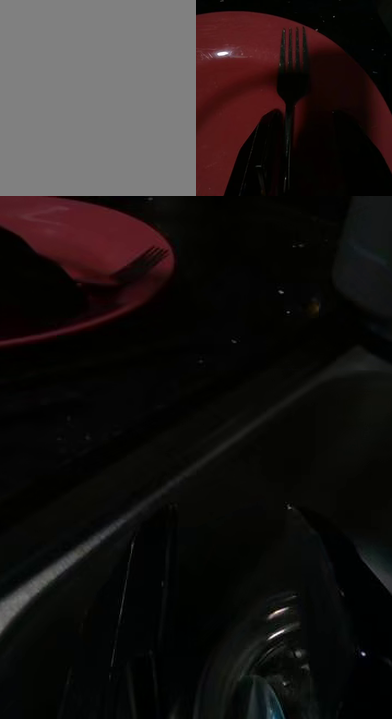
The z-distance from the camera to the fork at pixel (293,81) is 115 millimeters.
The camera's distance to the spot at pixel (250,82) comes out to 120 millimeters.
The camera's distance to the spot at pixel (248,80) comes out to 120 millimeters.
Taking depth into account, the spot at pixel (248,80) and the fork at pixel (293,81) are 33 millimeters apart.
